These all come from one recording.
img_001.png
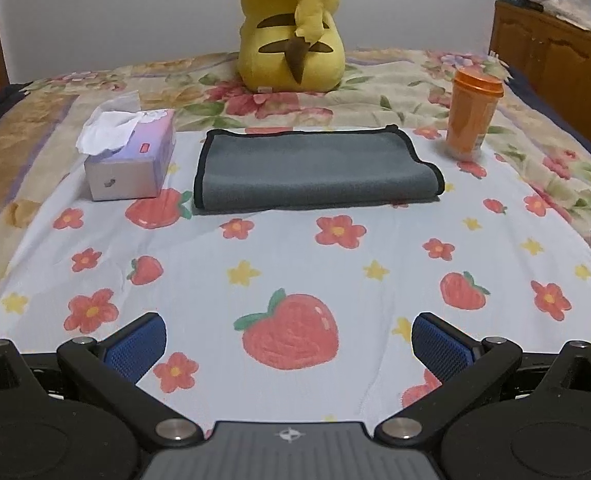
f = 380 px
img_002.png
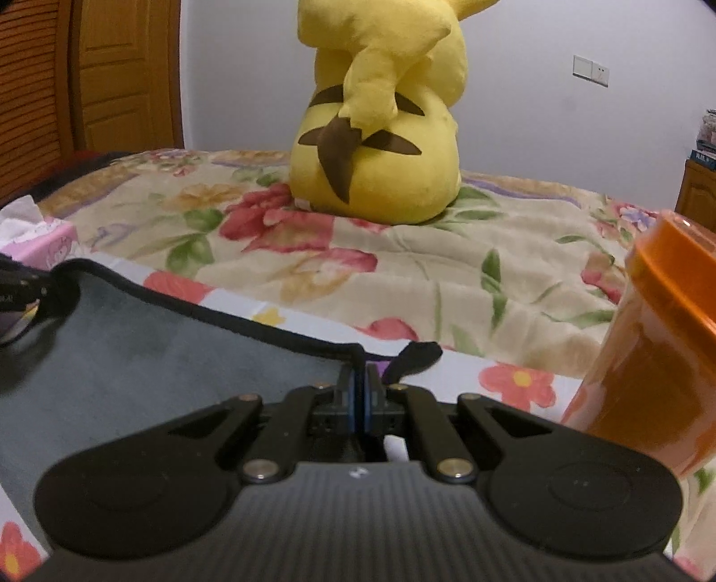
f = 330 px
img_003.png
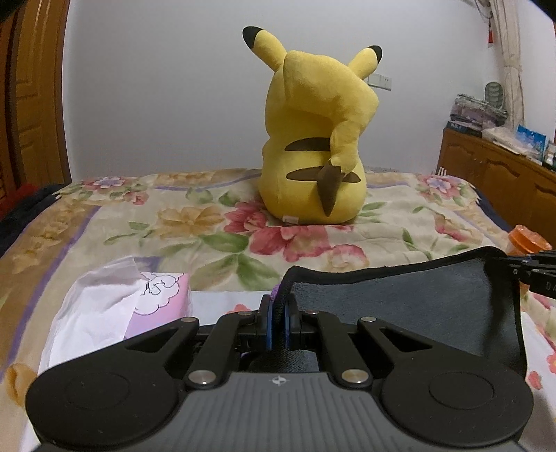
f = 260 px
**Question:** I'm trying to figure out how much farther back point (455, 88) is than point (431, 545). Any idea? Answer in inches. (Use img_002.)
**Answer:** ~14.4 inches.

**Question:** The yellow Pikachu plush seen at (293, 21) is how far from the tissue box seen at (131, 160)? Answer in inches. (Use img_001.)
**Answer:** ~19.4 inches.

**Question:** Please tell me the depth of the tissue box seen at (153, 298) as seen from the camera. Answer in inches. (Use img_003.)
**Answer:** ~8.4 inches.

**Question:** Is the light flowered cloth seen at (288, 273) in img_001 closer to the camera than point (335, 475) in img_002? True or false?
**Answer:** False.

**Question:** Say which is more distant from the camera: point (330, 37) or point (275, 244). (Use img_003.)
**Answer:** Point (330, 37).

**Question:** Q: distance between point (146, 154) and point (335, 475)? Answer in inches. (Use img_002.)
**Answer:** ~37.6 inches.

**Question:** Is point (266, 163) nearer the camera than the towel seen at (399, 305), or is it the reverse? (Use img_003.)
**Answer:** The towel seen at (399, 305).

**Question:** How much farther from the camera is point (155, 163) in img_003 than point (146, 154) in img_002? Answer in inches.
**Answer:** 26.8 inches.

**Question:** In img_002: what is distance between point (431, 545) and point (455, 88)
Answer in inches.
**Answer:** ~20.1 inches.

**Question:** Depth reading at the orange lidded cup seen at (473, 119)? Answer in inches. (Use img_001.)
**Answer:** ~19.9 inches.

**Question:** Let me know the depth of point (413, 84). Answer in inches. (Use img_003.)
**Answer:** ~51.6 inches.

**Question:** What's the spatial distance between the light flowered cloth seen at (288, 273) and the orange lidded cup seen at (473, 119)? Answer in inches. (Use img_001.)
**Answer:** ~14.7 inches.

